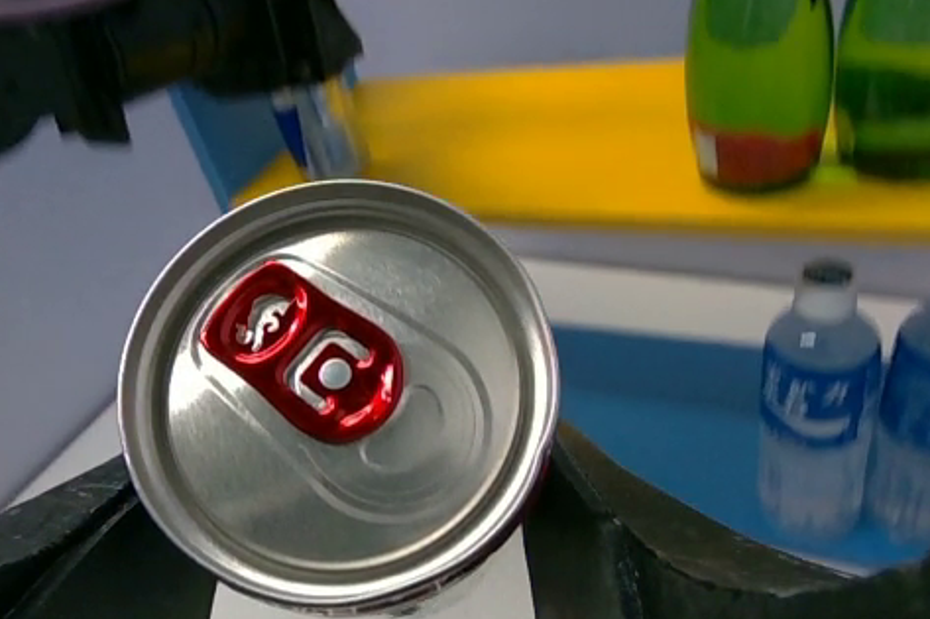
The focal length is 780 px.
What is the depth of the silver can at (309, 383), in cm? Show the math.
Real size ≈ 5.0 cm
Opposite edges: (136, 314), (538, 475)
Size in pixels = √((538 − 136)² + (475 − 314)²) = 433 px
Depth = focal length × real size ÷ size in pixels = 780 × 5.0 ÷ 433 = 9.0 cm
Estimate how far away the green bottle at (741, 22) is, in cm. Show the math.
Real size ≈ 6.2 cm
Opposite edges: (691, 22), (832, 22)
Size in pixels = 832 − 691 = 141 px
Depth = focal length × real size ÷ size in pixels = 780 × 6.2 ÷ 141 = 34.3 cm
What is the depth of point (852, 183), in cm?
38.4
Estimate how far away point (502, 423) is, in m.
0.09
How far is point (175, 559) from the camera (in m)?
0.11
